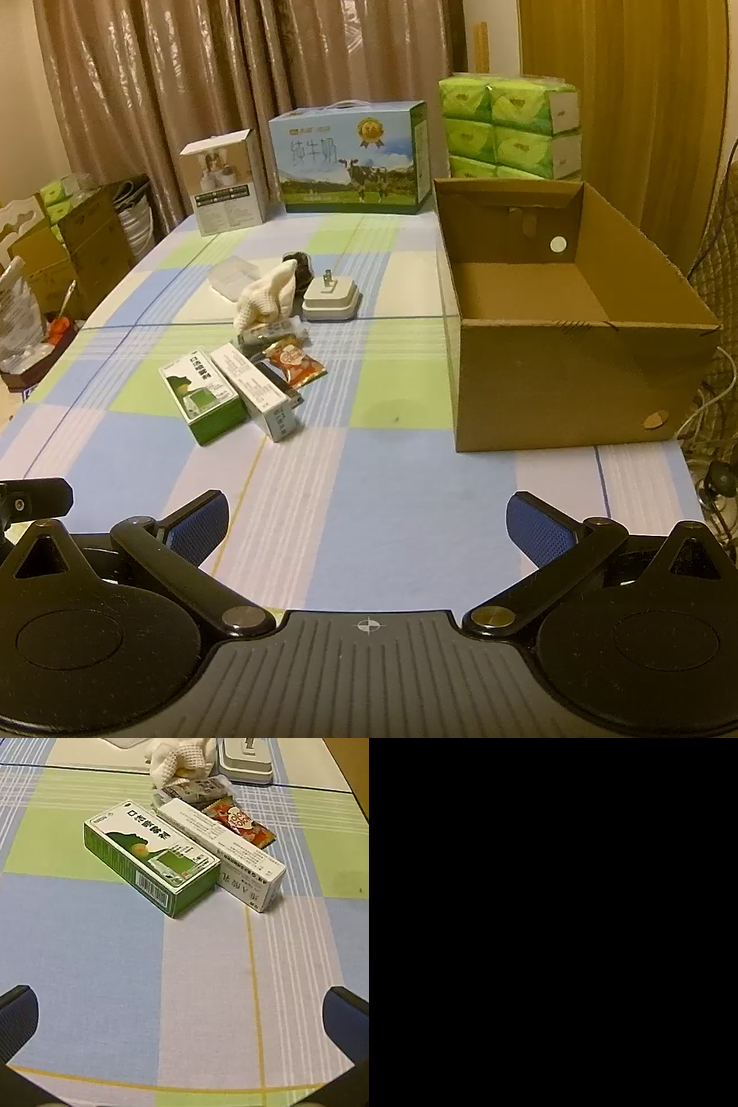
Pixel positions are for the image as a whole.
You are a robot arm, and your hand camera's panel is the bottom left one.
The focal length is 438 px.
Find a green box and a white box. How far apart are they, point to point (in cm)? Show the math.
Green box: at (152, 858), depth ≈ 36.2 cm
White box: at (226, 855), depth ≈ 36.5 cm
Offset in the image plane ≈ 6.1 cm
Depth offset = 36.5 - 36.2 = 0.3 cm
Total distance = √(offset in the image plane² + depth offset²) = √(6.1² + 0.3²) = 6.1 cm
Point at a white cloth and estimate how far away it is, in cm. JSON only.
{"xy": [185, 749], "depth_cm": 45.3}
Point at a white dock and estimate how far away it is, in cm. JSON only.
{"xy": [247, 758], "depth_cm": 48.9}
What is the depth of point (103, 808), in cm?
45.0
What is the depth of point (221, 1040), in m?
0.29
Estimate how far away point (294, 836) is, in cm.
45.1
